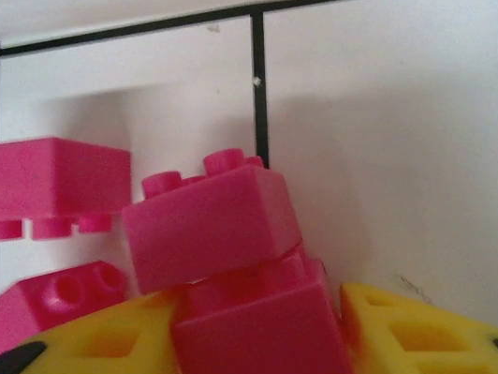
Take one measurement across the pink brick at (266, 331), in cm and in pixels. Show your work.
Real size ≈ 3.1 cm
Endpoints: (177, 357), (332, 312)
Apparent size = √((332 − 177)² + (357 − 312)²) = 161 px
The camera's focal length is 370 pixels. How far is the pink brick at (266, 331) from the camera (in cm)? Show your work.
Depth = focal length × real size / apparent size = 370 × 3.1 / 161 = 7.1 cm
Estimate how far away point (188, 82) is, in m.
0.112
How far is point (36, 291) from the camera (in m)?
0.088
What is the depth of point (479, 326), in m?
0.066
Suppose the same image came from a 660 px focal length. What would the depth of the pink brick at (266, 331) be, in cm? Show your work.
Depth = focal length × real size / apparent size = 660 × 3.1 / 161 = 12.7 cm
